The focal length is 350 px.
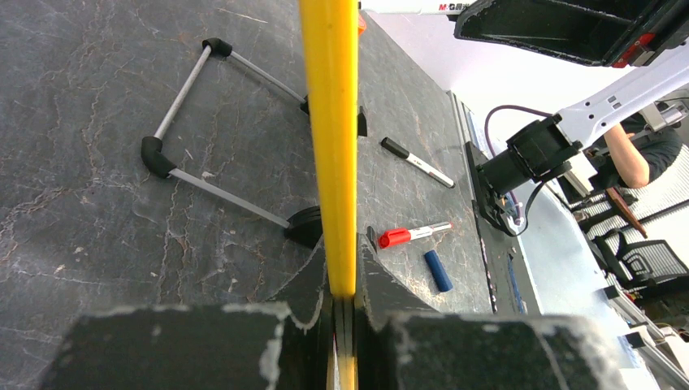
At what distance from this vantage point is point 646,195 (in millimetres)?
3232

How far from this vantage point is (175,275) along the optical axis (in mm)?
180

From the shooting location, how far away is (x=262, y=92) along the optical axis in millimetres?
314

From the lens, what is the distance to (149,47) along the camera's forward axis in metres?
0.248

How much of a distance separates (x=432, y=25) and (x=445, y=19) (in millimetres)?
27

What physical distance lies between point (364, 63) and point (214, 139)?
0.345 meters

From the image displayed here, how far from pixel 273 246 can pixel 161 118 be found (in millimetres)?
109

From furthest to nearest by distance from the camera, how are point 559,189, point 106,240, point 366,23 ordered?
point 559,189
point 366,23
point 106,240

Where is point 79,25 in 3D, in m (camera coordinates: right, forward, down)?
(-0.170, 0.218, -0.107)

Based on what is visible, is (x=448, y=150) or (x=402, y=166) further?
(x=448, y=150)

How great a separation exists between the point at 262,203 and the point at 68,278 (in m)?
0.117

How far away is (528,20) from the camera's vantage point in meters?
0.172

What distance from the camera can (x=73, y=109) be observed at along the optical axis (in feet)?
0.618

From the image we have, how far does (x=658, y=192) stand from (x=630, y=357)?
11.174ft

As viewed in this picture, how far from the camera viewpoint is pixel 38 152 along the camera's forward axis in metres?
0.166

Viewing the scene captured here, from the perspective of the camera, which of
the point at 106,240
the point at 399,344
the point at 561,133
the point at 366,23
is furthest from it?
the point at 366,23

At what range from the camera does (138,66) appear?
233mm

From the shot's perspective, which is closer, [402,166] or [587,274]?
[402,166]

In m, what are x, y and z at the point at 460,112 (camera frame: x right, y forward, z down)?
(0.243, 0.777, -0.186)

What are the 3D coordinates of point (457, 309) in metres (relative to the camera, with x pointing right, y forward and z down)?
(0.105, 0.345, 0.111)

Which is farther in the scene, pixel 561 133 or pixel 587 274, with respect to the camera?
pixel 587 274

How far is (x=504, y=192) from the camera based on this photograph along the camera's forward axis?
0.584 metres

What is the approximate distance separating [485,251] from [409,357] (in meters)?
0.470
